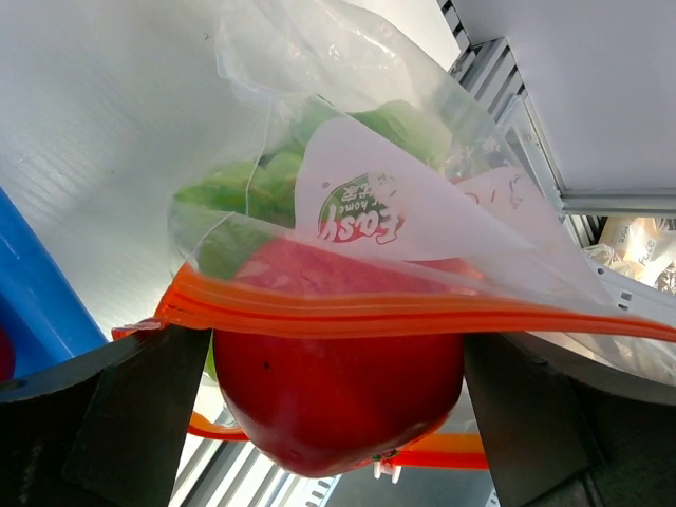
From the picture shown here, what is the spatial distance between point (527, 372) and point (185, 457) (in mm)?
309

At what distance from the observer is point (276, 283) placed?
10.6cm

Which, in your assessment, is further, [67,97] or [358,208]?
[67,97]

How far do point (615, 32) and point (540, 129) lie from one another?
0.160m

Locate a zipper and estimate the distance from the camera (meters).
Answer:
(423, 316), 0.096 meters

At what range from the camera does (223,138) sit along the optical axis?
0.309 metres

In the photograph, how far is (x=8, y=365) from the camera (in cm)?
19.9

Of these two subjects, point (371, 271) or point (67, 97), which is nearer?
point (371, 271)

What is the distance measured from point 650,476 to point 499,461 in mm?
54

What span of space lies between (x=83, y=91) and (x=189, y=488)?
29.9cm

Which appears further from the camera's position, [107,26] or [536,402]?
[107,26]

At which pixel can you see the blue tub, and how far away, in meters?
(31,305), 0.146 meters

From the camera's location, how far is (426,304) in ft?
0.321

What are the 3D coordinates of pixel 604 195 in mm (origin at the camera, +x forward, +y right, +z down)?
(634, 412, -96)

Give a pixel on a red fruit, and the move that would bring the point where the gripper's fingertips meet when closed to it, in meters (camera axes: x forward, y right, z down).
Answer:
(338, 400), offset (-0.048, 0.002, 0.016)

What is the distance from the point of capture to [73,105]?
24.8 cm

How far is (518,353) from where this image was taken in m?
0.099

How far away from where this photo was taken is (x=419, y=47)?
16.54 inches

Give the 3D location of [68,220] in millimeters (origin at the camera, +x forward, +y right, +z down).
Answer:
(254, -169, -23)

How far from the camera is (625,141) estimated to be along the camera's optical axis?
552mm
